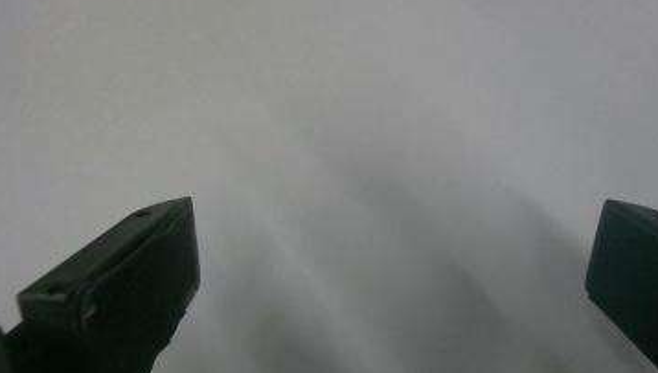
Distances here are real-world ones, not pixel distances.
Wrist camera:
The estimated distance from the point at <300, 359> to the point at <57, 171> is 0.110 meters.
When the point at <85, 315> and the point at <57, 171> are compared by camera distance, the farther is the point at <57, 171>.
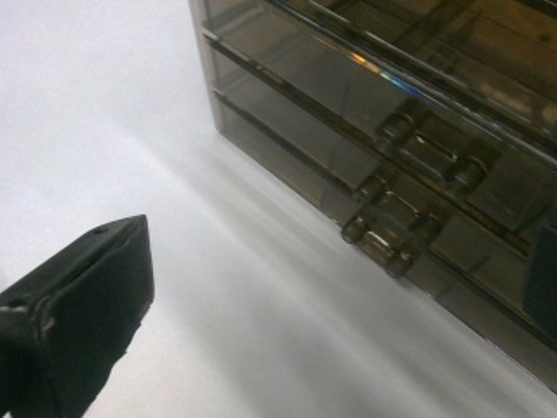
The estimated distance from the point at <338, 94> to the point at <82, 314> is 0.106 meters.
When the point at <35, 366> and the point at <338, 94> are compared by camera distance, the farther is the point at <338, 94>.
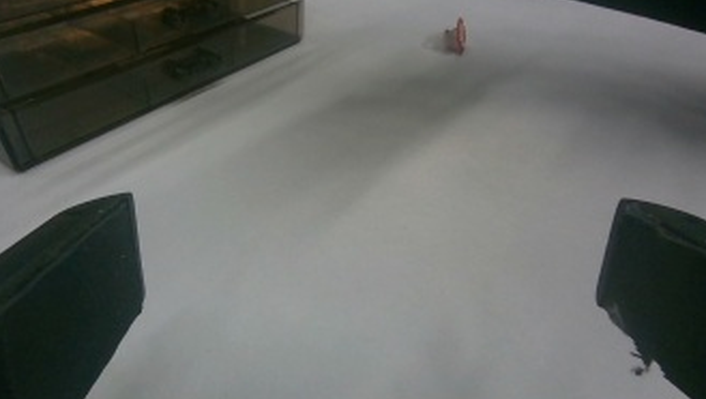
The estimated distance from the point at <513, 166> to the point at <69, 357> is 0.251 meters.
When the point at <69, 357> and the point at <310, 254> are compared by camera distance, the farther is the point at <310, 254>.
